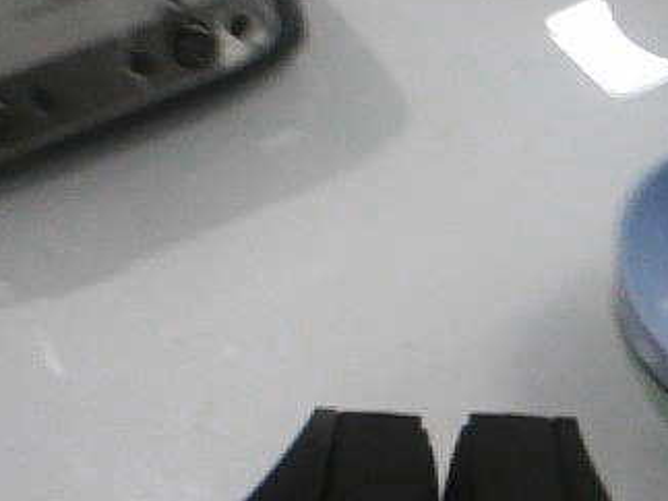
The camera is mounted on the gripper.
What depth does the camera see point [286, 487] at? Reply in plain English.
98 millimeters.

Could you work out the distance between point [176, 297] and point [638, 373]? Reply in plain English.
Looks like 224 millimeters.

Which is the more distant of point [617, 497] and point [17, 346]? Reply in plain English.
Point [17, 346] is deeper.

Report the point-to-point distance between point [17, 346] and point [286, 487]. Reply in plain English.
The distance is about 431 millimeters.

